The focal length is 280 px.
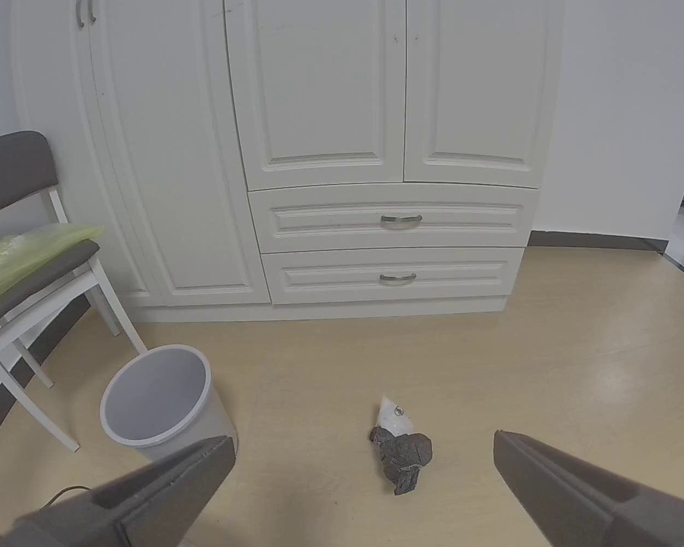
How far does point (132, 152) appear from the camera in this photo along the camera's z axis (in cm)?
63.9

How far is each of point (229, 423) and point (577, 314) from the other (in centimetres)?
120.7

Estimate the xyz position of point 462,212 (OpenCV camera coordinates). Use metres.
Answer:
(0.323, -0.169, 0.720)

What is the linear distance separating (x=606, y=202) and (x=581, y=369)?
117.5cm

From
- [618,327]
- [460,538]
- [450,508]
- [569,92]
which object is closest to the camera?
[460,538]

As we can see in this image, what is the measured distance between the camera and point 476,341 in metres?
0.801

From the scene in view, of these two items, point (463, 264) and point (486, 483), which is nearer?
point (486, 483)

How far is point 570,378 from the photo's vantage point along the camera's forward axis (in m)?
0.634

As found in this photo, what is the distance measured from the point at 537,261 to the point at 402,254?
2.964ft

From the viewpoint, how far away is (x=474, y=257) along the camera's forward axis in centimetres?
79.1

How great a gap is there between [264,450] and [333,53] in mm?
894

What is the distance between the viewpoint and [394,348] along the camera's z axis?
2.650 ft

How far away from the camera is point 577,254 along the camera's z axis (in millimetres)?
1273

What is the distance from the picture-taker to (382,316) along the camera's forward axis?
3.032ft

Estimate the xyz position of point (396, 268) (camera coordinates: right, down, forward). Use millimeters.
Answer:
(159, -15, 818)

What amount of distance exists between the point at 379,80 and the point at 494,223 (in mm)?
480

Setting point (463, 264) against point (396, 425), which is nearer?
point (396, 425)

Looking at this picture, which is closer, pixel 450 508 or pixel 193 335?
pixel 450 508

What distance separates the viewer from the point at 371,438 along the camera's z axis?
22.01 inches

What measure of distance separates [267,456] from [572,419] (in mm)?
763

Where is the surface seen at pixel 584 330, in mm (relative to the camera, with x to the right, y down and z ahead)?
(868, 187, 788)

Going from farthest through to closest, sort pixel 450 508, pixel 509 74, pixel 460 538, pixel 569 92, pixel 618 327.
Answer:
1. pixel 569 92
2. pixel 618 327
3. pixel 509 74
4. pixel 450 508
5. pixel 460 538

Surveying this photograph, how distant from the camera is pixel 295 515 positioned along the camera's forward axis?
0.428 meters
